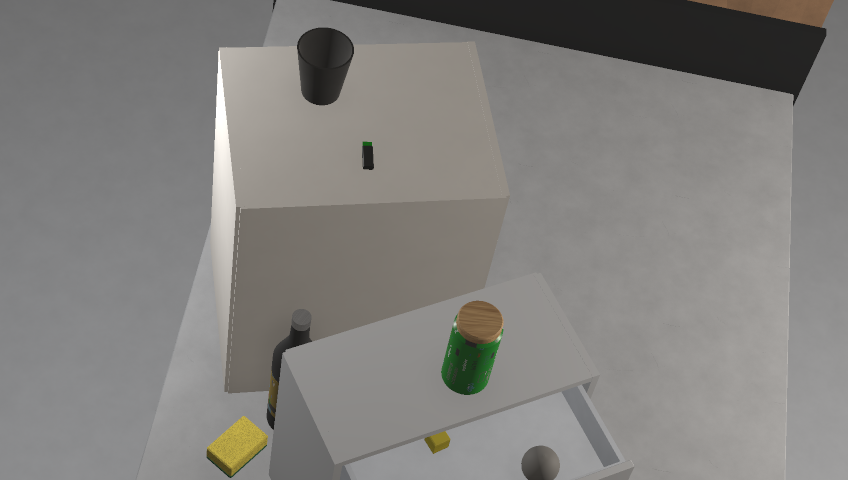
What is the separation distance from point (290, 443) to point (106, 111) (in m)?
2.006

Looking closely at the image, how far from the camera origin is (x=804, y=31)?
3247 mm

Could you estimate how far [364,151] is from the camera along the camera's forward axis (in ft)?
8.111

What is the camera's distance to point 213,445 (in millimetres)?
2698

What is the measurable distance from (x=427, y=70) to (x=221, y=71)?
321 millimetres

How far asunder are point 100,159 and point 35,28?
486mm

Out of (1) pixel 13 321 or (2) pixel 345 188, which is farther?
(1) pixel 13 321

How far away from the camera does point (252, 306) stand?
259.7 cm

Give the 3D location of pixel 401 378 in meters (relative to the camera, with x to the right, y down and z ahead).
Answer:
(-0.033, 0.202, 2.423)

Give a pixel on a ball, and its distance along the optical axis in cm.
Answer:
(540, 463), 240.6 cm

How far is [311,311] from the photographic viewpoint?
2634mm

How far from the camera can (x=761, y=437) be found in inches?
113.53

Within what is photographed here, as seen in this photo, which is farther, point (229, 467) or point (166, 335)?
point (166, 335)

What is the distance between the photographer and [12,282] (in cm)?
396.9

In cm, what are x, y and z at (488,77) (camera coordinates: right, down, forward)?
(12.9, -32.4, 330.6)

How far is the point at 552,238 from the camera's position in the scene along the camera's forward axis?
3.085 meters

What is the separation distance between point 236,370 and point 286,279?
26.5cm

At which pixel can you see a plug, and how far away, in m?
(367, 156), 2.467 m

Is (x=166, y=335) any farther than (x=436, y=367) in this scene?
Yes
